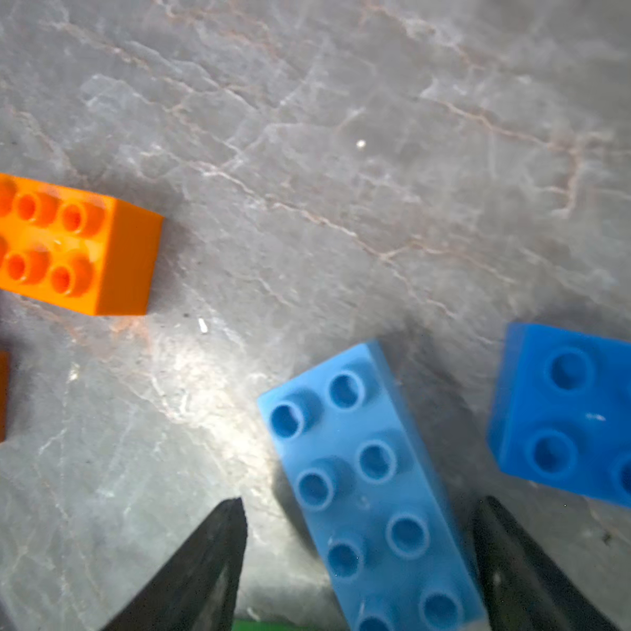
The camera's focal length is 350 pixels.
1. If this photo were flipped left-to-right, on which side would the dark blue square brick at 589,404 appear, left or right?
left
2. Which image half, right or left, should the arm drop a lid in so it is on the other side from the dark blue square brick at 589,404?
left
